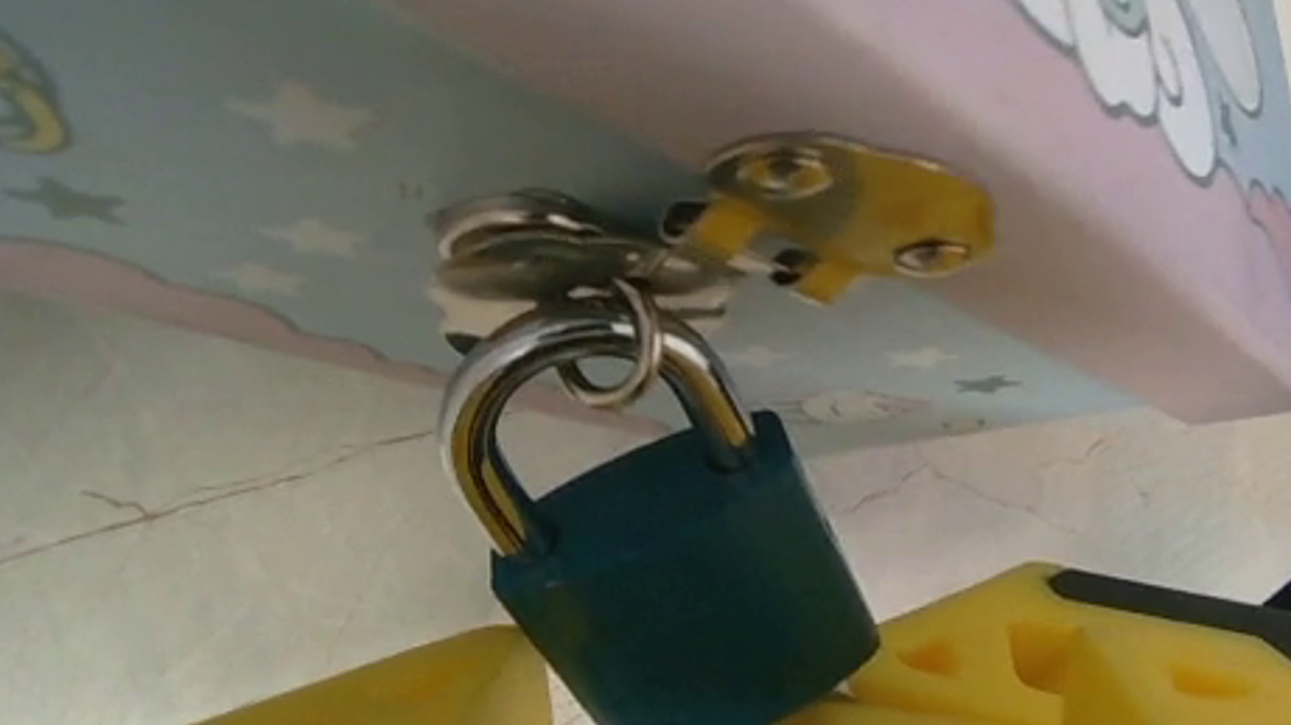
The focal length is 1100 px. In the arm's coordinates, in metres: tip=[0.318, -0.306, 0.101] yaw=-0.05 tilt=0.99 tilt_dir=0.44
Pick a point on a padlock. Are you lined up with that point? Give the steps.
Padlock: pixel (681, 580)
Going straight down, the gripper lands at: (808, 685)
Error right in the image ~ -0.014 m
Error up in the image ~ 0.012 m
Image right, in the arm's axes = (cos(yaw), sin(yaw)) = (cos(-0.05), sin(-0.05)) = (0.999, -0.050)
Image up, in the arm's axes = (-sin(yaw), cos(yaw)) = (0.050, 0.999)
Move = error right * image right + error up * image up = -0.014 * (0.999, -0.050) + 0.012 * (0.050, 0.999) = (-0.013, 0.013) m
Target = tip + move = (0.318, -0.306) + (-0.013, 0.013) = (0.305, -0.293) m
Length of the move = sqrt((-0.013)**2 + 0.013**2) = 0.018 m
Lined up (within 0.02 m)? 0.018 < 0.02, so yes
